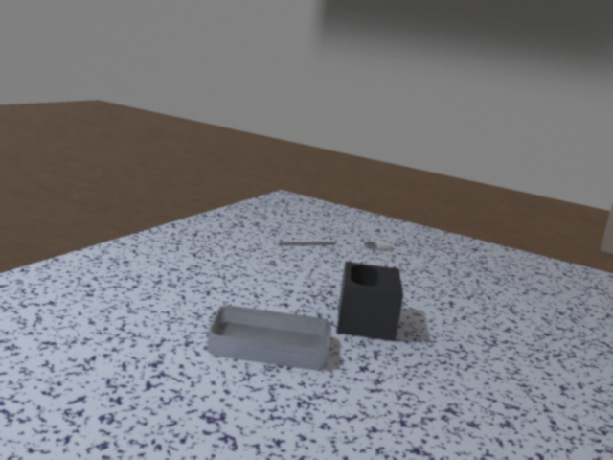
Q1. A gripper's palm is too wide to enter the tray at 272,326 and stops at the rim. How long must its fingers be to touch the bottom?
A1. 0.5 in

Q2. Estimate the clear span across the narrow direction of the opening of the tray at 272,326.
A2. 2.1 in

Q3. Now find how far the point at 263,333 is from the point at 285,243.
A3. 9.0 in

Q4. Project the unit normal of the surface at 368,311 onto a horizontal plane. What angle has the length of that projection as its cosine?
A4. 0°

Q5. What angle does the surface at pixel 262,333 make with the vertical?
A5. 90°

